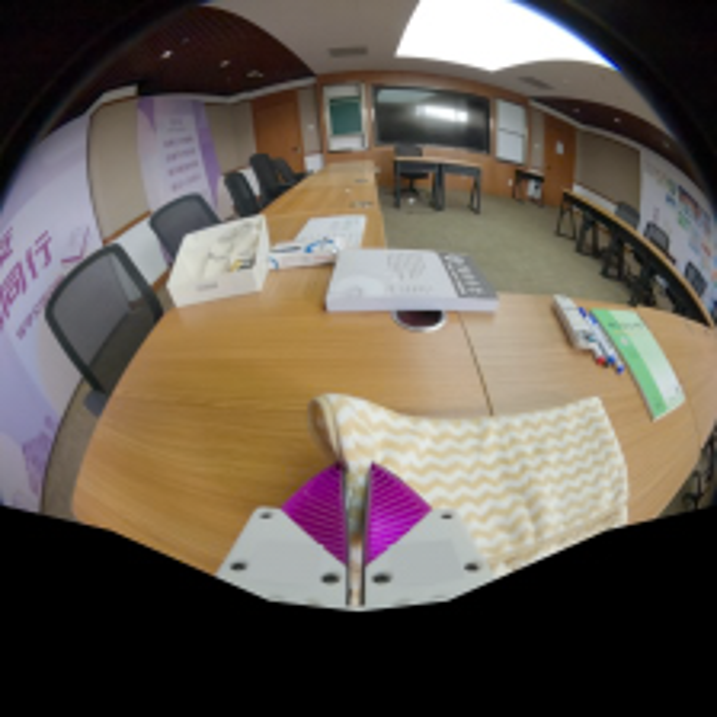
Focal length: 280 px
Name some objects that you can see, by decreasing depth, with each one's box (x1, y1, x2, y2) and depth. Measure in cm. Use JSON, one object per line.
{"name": "black mesh chair", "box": [394, 144, 429, 195], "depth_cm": 352.8}
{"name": "wooden desk", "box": [394, 157, 480, 214], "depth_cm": 295.1}
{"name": "black mesh chair", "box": [272, 157, 307, 186], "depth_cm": 254.2}
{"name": "black mesh chair", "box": [250, 154, 291, 205], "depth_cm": 189.7}
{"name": "black mesh chair", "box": [224, 173, 262, 218], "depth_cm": 150.7}
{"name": "black mesh chair", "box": [150, 192, 221, 259], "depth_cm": 107.1}
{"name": "white box", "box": [166, 214, 269, 307], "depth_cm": 49.5}
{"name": "thick white book", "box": [326, 250, 499, 310], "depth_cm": 47.4}
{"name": "wooden desk", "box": [74, 266, 717, 573], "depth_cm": 30.4}

